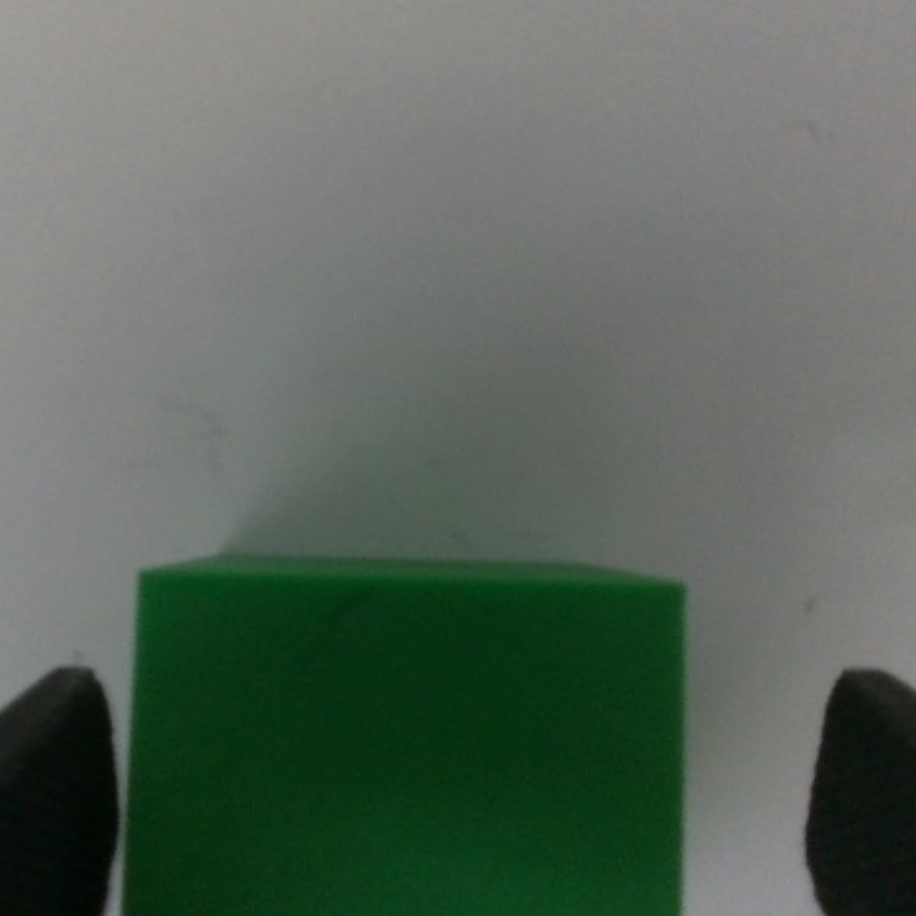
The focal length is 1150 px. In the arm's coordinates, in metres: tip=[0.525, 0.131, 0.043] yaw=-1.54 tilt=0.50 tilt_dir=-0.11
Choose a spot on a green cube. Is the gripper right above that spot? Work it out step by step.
Green cube: pixel (413, 739)
Spot straight below the gripper: (454, 774)
Error right in the image ≈ -0.006 m
Error up in the image ≈ 0.005 m
Image right, in the arm's axes = (cos(yaw), sin(yaw)) = (cos(-1.54), sin(-1.54)) = (0.031, -1.000)
Image up, in the arm's axes = (-sin(yaw), cos(yaw)) = (1.000, 0.031)
Move = error right × image right + error up × image up = -0.006 × (0.031, -1.000) + 0.005 × (1.000, 0.031) = (0.005, 0.006) m
New position = tip + move = (0.525, 0.131) + (0.005, 0.006) = (0.530, 0.137) m
Distance to move = √(0.005² + 0.006²) = 0.008 m
Lined up (within 0.02 m)? 0.008 < 0.02, so yes
